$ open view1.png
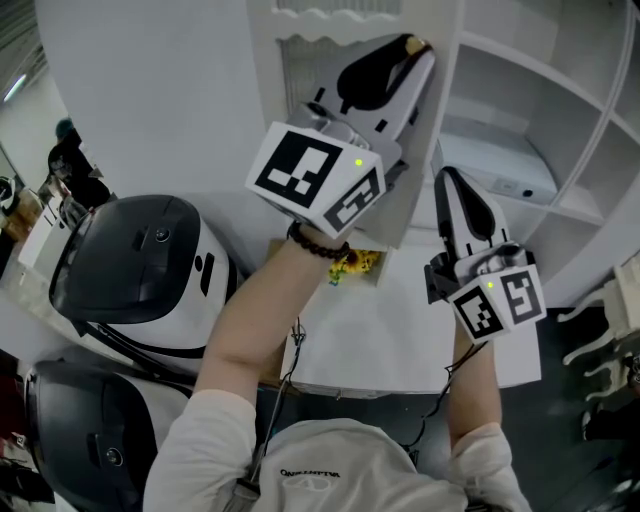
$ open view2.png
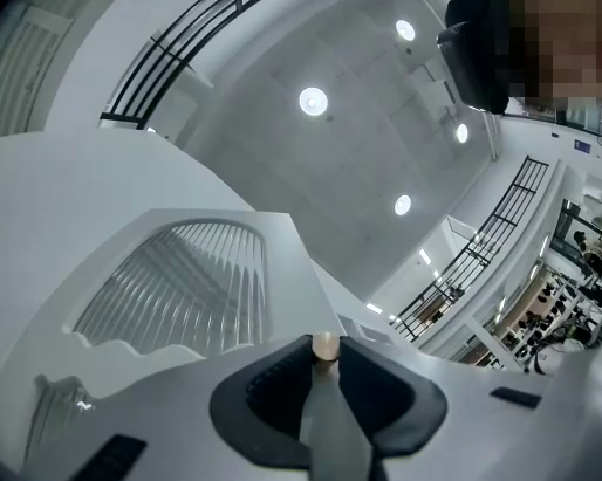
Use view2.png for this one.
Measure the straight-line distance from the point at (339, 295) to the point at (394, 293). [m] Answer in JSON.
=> {"value_m": 5.69}
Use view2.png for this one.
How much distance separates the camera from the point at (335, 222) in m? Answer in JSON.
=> {"value_m": 5.16}
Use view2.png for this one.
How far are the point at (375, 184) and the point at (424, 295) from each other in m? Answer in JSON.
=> {"value_m": 3.57}
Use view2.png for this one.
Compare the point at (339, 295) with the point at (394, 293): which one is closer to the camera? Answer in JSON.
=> {"value": "point at (339, 295)"}
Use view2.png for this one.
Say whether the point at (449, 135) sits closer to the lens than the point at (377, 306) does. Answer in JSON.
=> {"value": true}
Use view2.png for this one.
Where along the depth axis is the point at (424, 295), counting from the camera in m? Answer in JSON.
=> {"value_m": 4.26}
